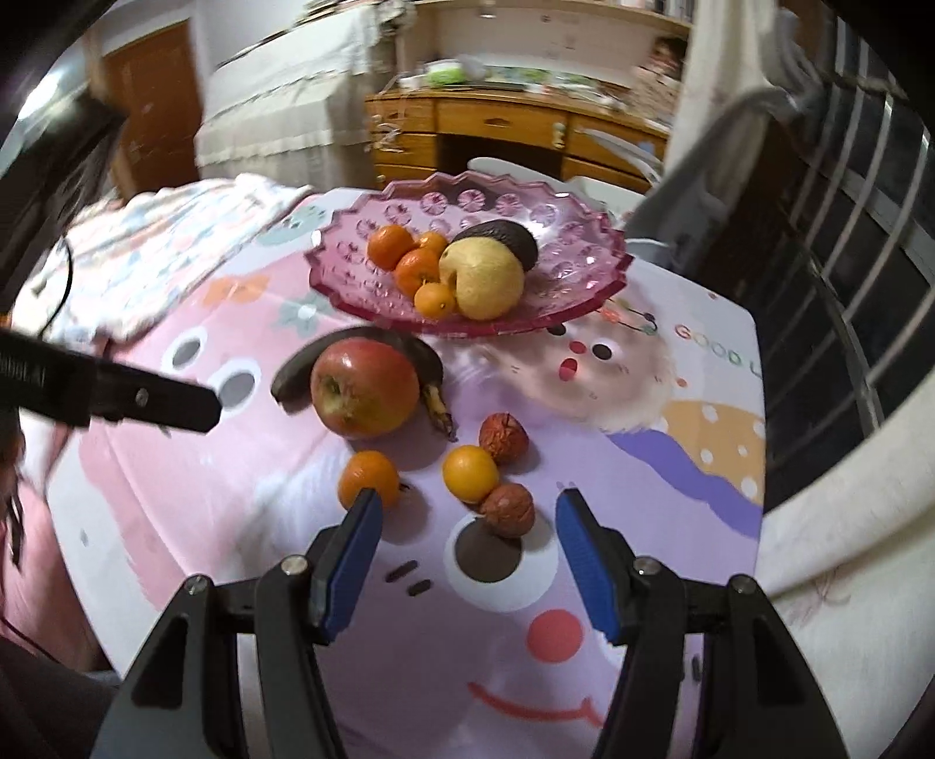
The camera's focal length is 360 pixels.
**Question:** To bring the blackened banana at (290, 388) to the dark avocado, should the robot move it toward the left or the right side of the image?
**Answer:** Right.

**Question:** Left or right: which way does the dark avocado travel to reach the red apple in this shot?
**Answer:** Left.

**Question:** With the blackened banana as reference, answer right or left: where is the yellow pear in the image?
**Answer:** Right.

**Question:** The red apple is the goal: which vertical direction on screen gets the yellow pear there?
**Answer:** Down.

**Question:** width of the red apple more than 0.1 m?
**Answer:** No.

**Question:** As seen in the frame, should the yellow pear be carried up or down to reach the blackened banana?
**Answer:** Down.

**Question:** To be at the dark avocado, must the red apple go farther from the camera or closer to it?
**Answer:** Farther.

